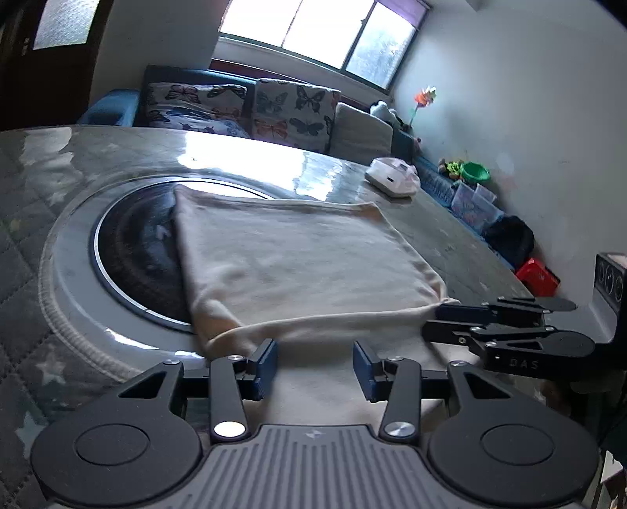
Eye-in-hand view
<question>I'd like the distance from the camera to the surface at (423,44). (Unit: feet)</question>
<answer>7.7ft</answer>
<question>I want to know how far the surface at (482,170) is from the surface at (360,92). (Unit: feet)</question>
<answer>5.1ft</answer>
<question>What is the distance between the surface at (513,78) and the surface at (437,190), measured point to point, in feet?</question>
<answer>4.4ft</answer>
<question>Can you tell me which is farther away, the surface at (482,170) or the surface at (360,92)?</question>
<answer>the surface at (360,92)</answer>
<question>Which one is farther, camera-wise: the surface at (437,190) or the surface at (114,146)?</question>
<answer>the surface at (437,190)</answer>
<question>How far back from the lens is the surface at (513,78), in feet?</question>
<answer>5.4ft</answer>
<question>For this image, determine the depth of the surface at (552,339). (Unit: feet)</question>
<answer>0.5ft</answer>
